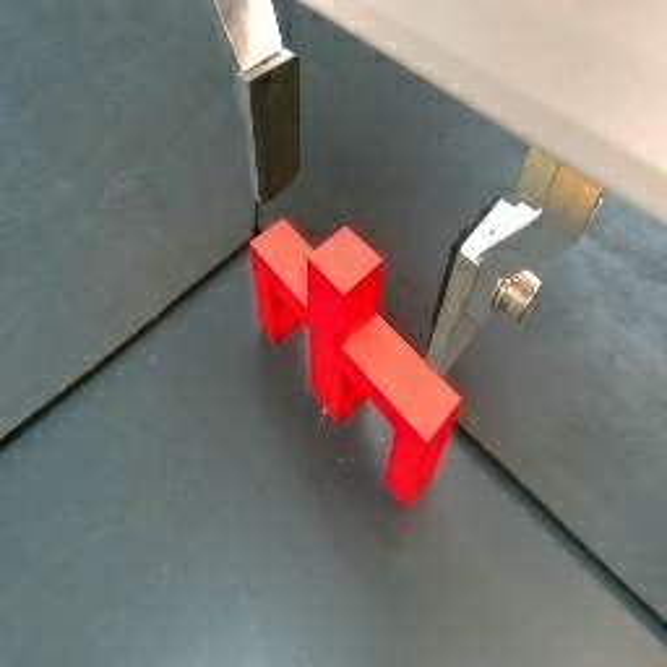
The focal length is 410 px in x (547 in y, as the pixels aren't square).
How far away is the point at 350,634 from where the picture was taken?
0.748 ft

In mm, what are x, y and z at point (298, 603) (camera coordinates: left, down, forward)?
(16, 116, 235)

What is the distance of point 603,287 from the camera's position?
0.24 m

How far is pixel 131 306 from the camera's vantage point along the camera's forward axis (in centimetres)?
31.8

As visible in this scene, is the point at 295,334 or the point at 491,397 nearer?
the point at 491,397

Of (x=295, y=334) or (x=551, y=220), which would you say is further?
(x=295, y=334)

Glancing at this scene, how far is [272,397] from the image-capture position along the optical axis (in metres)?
0.30

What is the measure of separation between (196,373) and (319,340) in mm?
110

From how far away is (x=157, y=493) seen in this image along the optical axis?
266 millimetres

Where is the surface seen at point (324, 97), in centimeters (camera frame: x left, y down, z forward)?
(0.1, -15.0, 34.0)

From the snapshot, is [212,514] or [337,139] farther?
[337,139]

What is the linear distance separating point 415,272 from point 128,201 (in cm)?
22.3

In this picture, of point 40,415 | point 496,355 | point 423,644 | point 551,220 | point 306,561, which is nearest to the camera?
point 551,220

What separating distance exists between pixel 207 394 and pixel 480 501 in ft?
0.65

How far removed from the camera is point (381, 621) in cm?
23.1

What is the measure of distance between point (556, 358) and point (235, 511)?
0.21m

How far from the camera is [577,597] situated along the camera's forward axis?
238 millimetres

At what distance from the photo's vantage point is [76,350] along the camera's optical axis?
0.30 meters

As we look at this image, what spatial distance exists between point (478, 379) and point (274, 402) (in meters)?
0.14

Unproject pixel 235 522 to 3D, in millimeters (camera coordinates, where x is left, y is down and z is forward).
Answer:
(57, 88, 257)

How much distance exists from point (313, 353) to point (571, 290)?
164 millimetres

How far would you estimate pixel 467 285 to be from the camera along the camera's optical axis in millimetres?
113

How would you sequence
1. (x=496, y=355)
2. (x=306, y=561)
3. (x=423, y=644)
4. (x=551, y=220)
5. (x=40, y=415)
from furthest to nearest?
(x=40, y=415) > (x=496, y=355) > (x=306, y=561) > (x=423, y=644) > (x=551, y=220)
